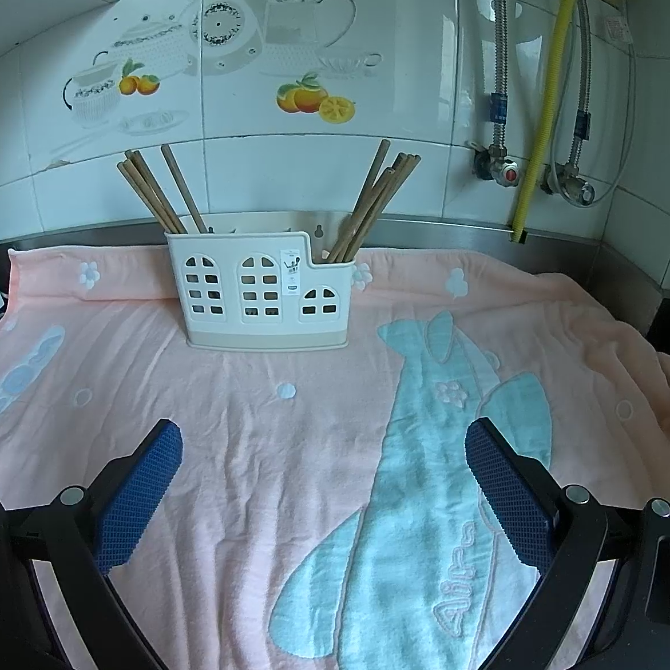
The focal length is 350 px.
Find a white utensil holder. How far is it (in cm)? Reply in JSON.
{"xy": [250, 284], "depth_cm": 35.2}
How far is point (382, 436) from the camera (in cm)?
30.3
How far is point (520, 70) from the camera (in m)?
0.329
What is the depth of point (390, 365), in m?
0.384
